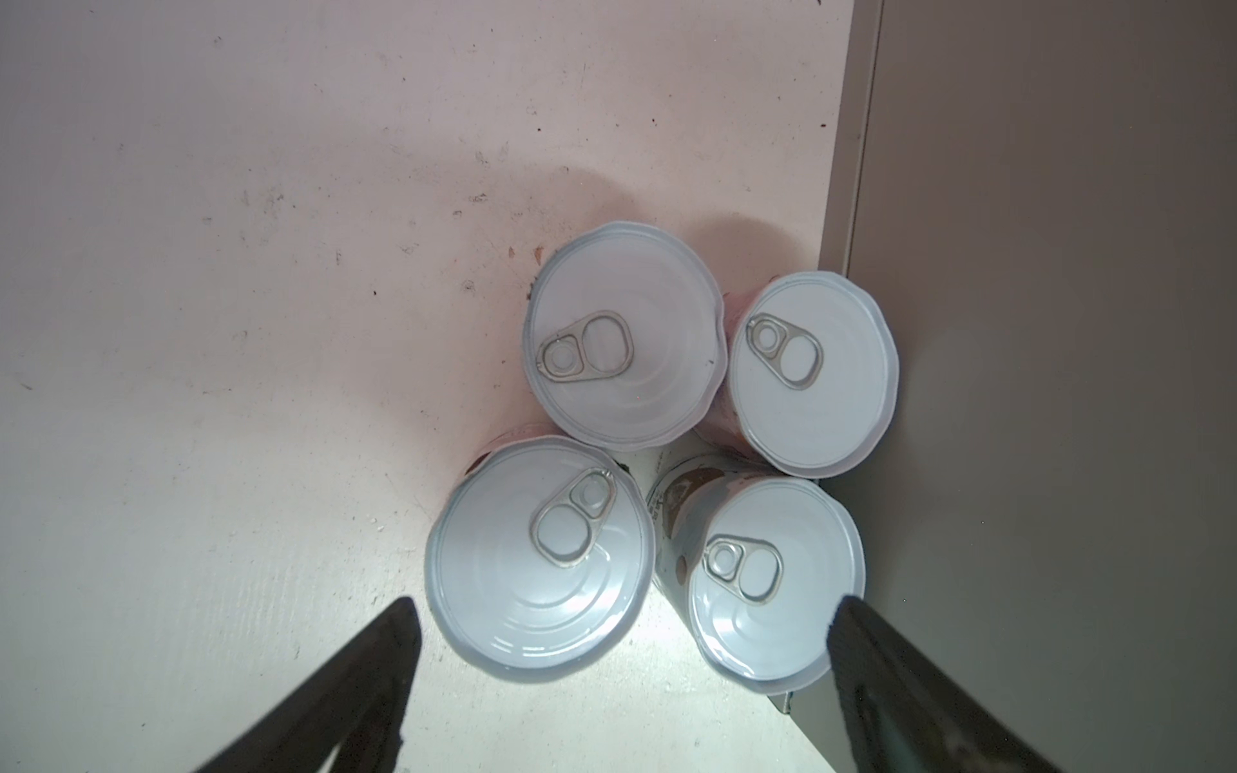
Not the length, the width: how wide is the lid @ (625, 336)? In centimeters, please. roughly 7.1 cm
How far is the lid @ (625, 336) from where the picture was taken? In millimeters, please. roughly 150 mm
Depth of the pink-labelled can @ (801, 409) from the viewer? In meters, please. roughly 0.167 m
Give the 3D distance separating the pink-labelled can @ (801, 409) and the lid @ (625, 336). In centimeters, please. roughly 7.4 cm
